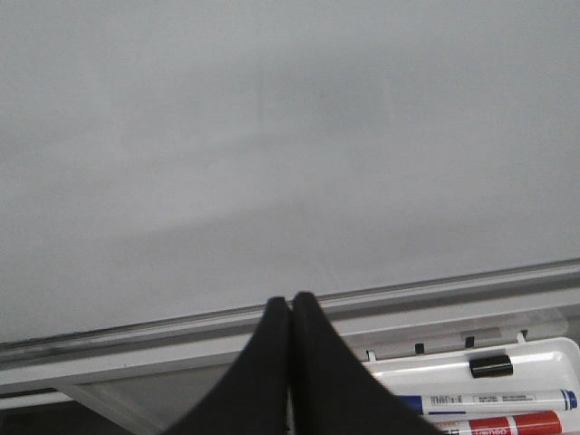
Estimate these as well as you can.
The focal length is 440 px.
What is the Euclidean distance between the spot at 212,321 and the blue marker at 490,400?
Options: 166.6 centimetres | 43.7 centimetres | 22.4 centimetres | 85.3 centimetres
22.4 centimetres
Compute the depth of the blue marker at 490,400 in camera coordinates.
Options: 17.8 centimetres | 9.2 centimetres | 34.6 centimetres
34.6 centimetres
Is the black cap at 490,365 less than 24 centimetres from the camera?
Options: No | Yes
No
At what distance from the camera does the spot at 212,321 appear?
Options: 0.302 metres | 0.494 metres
0.302 metres
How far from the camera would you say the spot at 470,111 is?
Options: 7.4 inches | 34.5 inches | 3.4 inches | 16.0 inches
7.4 inches
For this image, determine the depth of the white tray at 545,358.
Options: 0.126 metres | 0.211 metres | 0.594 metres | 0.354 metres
0.354 metres
